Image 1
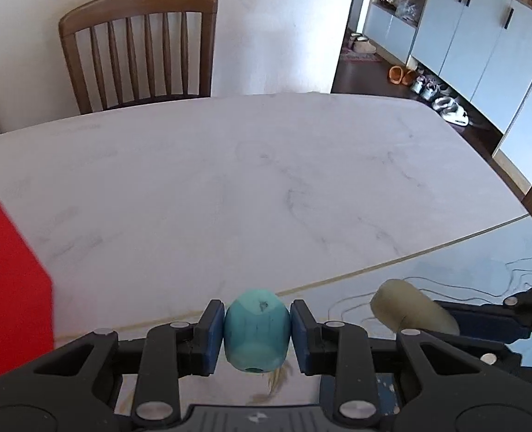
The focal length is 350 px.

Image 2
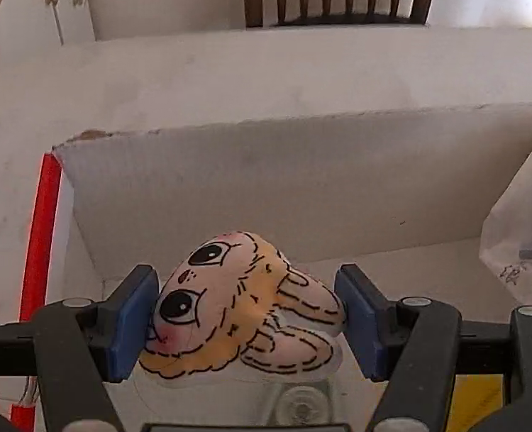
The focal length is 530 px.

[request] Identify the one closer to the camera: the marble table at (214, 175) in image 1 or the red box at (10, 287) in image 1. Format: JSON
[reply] {"value": "red box"}
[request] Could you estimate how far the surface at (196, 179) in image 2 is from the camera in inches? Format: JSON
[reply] {"value_in": 10}
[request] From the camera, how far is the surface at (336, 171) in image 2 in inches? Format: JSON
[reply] {"value_in": 11}
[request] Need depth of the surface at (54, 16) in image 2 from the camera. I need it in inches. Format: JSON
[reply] {"value_in": 30}
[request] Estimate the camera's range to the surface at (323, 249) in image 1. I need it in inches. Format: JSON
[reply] {"value_in": 13}
